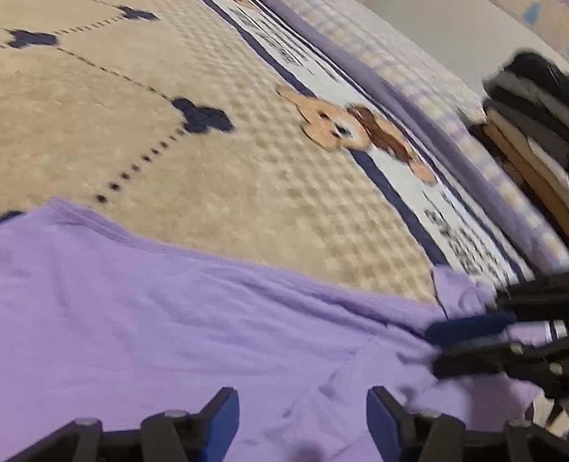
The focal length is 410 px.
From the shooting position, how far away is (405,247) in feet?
1.277

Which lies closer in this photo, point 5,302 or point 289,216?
point 5,302

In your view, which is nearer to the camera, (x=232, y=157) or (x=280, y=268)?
(x=280, y=268)

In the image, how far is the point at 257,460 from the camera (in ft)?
0.535

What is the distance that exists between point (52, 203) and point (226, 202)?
12.8 centimetres

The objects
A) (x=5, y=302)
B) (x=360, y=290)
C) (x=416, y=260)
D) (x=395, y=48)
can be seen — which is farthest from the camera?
(x=395, y=48)

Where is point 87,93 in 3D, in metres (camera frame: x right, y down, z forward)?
(-0.166, -0.123, 0.310)

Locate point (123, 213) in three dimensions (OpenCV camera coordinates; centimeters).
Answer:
(-9.8, -1.3, 23.9)

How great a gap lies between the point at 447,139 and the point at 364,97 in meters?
0.157

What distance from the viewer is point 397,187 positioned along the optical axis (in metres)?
0.475

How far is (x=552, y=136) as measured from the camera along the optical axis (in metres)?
0.551

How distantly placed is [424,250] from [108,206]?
0.303 m

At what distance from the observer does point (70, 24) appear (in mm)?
400

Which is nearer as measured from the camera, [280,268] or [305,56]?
[280,268]

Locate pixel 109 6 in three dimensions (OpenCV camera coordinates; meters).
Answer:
(-0.251, -0.335, 0.497)

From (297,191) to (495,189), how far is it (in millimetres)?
398

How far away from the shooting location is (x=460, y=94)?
85.5 cm

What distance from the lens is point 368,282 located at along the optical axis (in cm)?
31.7

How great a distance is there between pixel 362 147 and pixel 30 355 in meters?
0.441

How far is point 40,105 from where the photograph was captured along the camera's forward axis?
268 millimetres

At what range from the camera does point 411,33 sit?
6.002 ft

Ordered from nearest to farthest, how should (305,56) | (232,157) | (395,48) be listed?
(232,157) → (305,56) → (395,48)

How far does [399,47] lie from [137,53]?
699 millimetres
